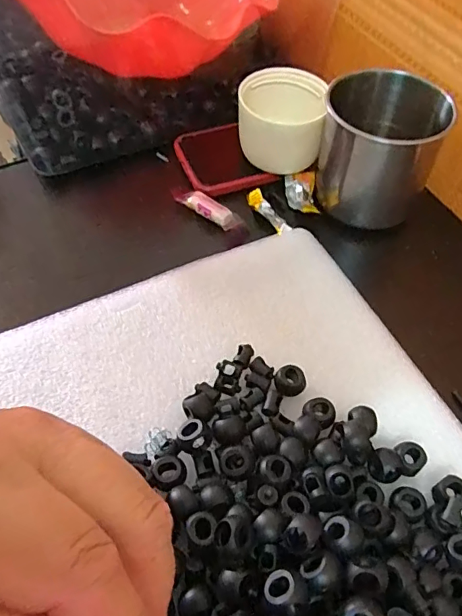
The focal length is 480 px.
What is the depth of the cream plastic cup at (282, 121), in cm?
36.6
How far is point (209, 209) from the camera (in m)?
0.350
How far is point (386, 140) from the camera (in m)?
0.306
